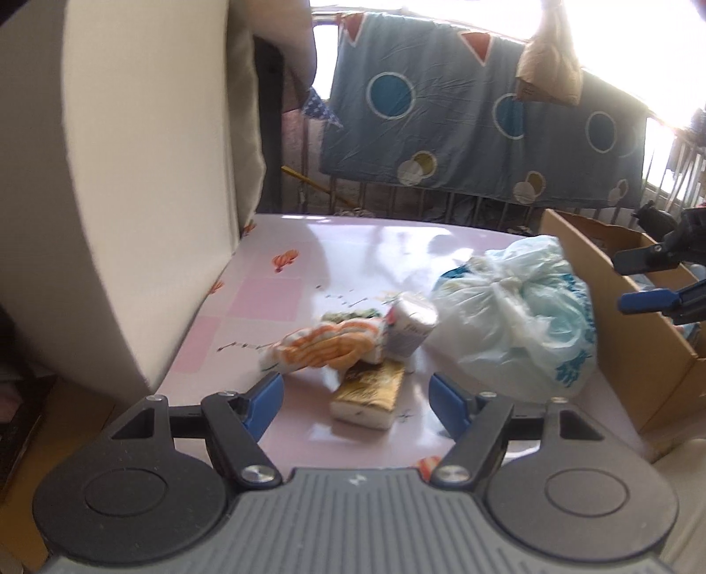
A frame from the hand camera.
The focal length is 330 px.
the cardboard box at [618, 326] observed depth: 12.4 in
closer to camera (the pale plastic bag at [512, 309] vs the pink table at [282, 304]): the pale plastic bag
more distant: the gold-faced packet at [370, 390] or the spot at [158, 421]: the gold-faced packet at [370, 390]
